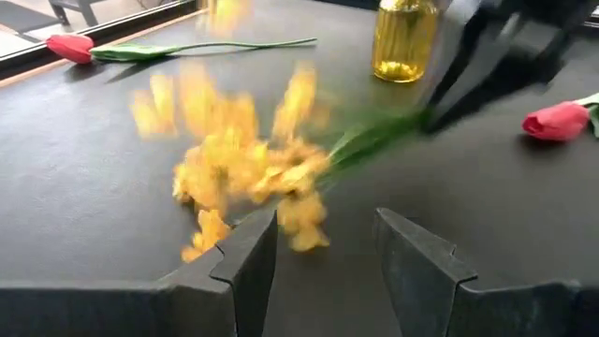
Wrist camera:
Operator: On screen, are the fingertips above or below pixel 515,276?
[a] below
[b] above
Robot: b
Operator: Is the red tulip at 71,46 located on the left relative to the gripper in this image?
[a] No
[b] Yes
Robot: b
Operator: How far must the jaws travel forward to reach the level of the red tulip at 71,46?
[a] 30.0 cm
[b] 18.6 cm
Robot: a
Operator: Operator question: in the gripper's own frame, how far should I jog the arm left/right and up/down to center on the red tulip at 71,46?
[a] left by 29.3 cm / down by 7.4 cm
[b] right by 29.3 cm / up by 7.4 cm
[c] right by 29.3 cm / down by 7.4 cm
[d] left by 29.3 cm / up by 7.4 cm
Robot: d
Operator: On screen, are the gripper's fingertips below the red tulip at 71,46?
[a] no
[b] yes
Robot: b
